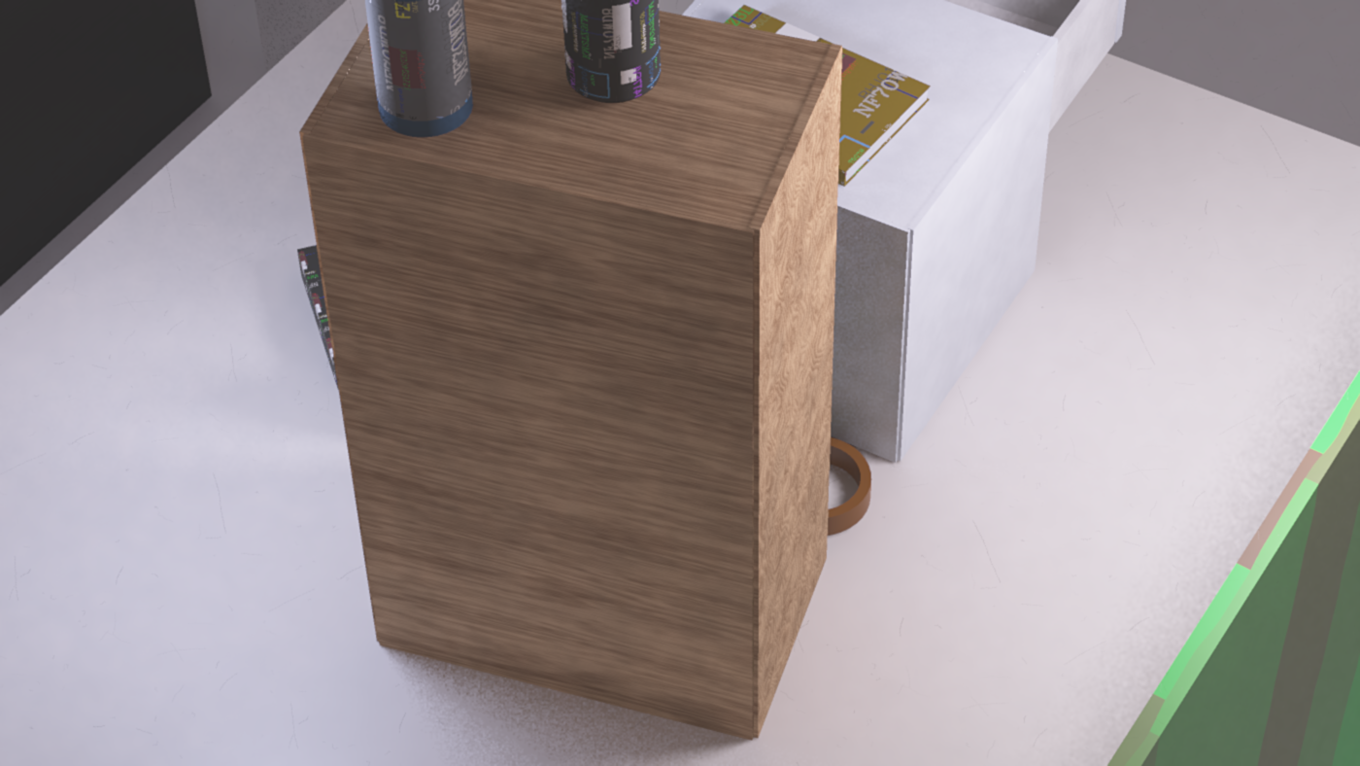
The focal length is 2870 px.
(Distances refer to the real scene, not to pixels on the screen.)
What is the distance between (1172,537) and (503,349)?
2.248ft

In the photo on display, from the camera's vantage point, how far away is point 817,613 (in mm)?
2397

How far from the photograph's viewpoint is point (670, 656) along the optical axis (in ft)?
7.427

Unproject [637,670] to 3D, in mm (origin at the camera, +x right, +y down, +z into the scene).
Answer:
(-34, 229, 2291)

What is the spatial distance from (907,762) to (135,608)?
0.661 m

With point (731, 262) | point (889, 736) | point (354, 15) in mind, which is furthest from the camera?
point (354, 15)

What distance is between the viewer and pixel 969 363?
2588mm

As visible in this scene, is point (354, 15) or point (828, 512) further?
point (354, 15)

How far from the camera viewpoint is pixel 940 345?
249.1 centimetres

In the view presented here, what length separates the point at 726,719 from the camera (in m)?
2.300

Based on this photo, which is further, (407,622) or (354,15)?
(354,15)

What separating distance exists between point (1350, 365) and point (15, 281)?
1895 mm

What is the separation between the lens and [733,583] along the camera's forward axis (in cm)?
217.2

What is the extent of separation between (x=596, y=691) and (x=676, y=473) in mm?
300

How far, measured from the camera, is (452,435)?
215.3 cm

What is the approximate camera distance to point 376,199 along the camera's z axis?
6.543 ft

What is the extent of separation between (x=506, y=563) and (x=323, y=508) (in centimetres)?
29.8

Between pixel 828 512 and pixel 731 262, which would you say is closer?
pixel 731 262

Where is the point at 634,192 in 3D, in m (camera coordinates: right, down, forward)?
(-0.030, -0.128, 1.928)

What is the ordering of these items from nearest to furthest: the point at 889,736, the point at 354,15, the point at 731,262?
the point at 731,262 → the point at 889,736 → the point at 354,15

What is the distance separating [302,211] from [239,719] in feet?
1.973

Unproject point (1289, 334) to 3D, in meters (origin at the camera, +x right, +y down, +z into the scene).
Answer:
(0.554, -0.044, 2.610)

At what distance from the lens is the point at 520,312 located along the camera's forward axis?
6.661 feet
